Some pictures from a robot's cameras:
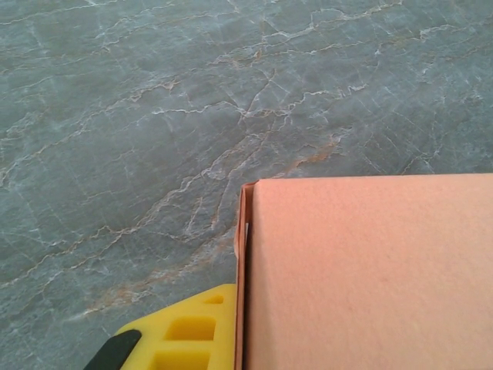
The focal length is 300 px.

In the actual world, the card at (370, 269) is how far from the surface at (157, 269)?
about 0.124m
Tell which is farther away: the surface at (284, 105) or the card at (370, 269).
the surface at (284, 105)
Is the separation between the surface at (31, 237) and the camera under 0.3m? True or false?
true
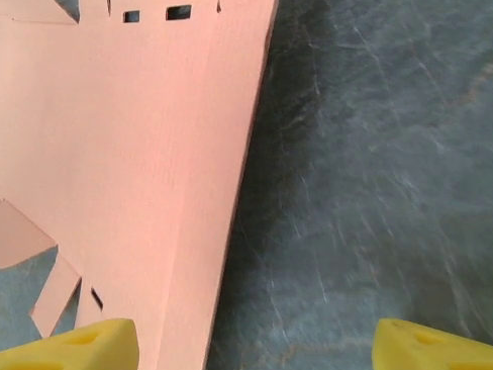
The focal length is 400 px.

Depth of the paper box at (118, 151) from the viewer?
about 0.198m
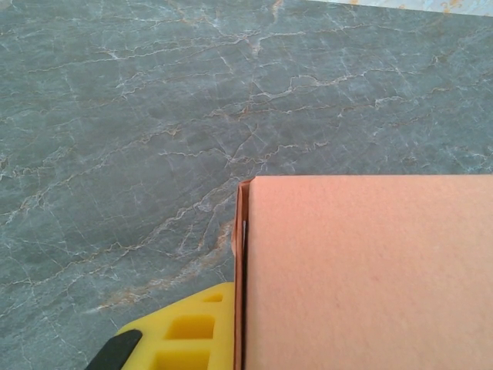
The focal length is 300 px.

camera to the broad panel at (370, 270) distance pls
about 0.058m
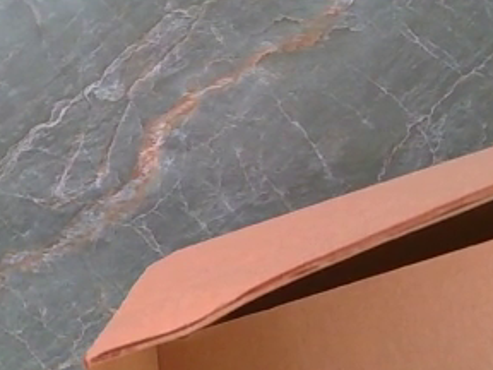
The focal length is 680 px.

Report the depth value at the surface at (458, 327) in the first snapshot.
about 0.046m
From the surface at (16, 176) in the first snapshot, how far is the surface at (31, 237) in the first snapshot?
about 0.037m
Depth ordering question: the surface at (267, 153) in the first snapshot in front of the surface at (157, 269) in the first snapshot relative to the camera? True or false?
false
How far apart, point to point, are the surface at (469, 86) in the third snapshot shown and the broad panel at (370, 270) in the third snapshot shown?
about 0.411m
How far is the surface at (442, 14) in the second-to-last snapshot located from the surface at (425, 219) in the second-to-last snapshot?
about 0.483m
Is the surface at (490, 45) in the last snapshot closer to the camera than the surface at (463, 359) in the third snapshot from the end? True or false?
false
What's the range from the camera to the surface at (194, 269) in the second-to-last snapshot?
about 0.211m
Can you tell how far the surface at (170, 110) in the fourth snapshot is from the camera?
about 0.219m
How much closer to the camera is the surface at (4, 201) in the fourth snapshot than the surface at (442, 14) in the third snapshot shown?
0.196m
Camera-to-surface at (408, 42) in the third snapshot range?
about 0.370m
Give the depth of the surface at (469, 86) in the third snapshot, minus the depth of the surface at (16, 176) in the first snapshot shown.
0.194m
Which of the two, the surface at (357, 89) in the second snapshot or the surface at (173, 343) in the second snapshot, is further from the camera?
the surface at (173, 343) in the second snapshot
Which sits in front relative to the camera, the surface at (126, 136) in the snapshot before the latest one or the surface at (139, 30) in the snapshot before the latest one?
the surface at (126, 136) in the snapshot before the latest one
